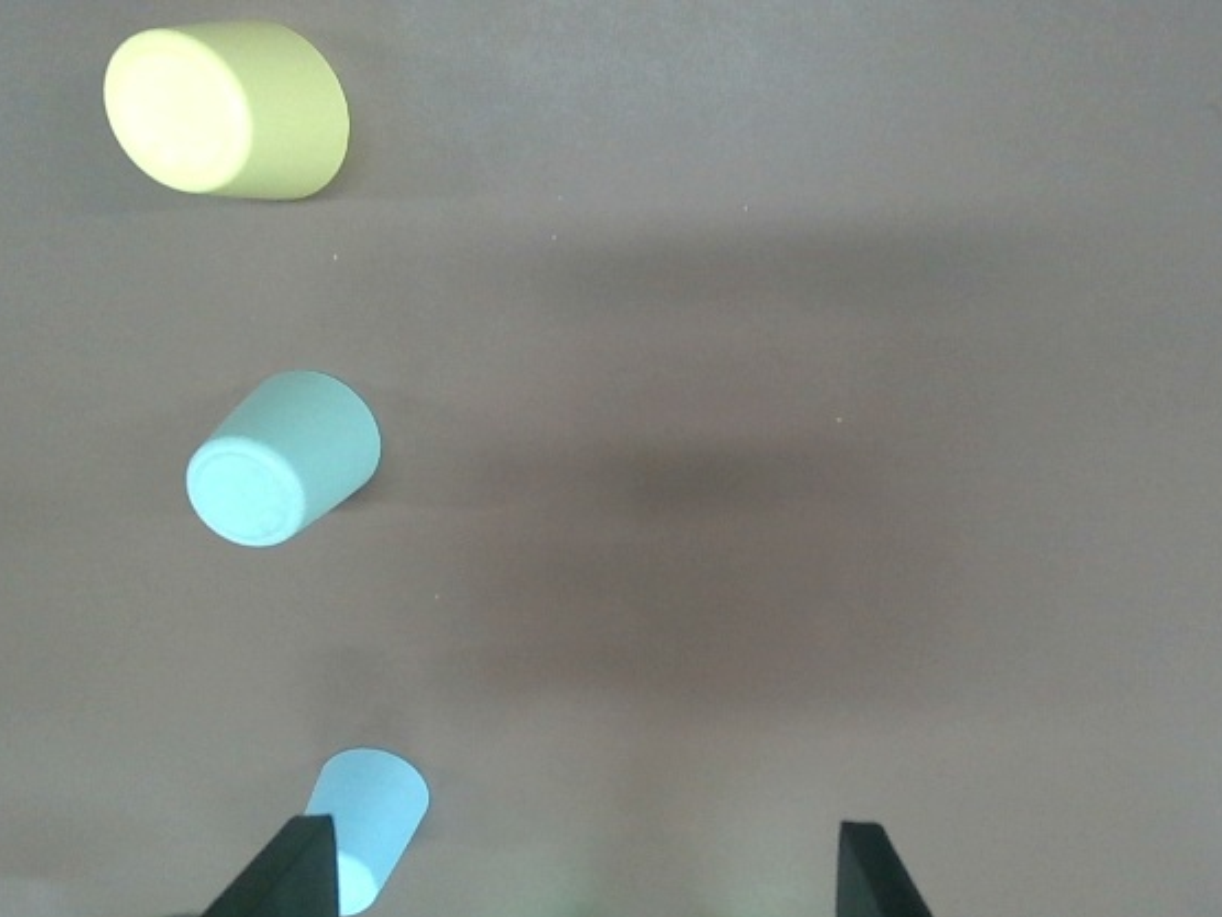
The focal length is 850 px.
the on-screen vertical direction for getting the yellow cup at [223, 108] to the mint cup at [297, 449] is down
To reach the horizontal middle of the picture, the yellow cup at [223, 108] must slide right.
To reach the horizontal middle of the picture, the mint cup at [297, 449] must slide right.
